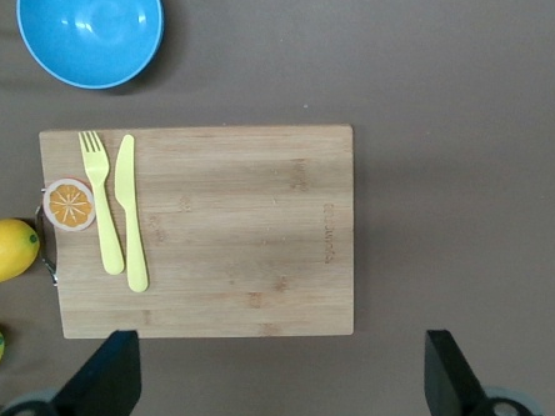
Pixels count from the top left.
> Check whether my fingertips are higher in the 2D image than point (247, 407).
yes
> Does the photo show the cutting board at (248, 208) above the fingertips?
yes
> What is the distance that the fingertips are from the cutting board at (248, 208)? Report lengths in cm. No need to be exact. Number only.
36
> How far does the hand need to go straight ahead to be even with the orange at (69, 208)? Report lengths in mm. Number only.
350
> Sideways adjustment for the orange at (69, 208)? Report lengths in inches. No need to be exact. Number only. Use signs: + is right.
-10
